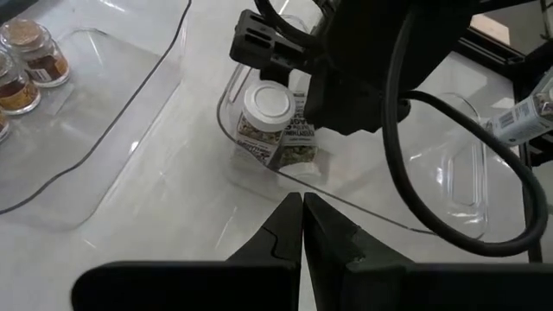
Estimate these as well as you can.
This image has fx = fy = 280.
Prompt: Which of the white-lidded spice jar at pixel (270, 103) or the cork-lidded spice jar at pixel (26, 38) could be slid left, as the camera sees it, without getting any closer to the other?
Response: the cork-lidded spice jar

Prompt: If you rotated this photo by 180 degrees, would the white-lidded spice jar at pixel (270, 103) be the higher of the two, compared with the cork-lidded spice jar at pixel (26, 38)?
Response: yes

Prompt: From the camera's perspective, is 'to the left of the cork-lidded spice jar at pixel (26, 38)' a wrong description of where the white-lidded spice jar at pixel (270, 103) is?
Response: yes

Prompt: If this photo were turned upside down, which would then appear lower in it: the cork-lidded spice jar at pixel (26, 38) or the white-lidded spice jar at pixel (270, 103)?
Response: the cork-lidded spice jar

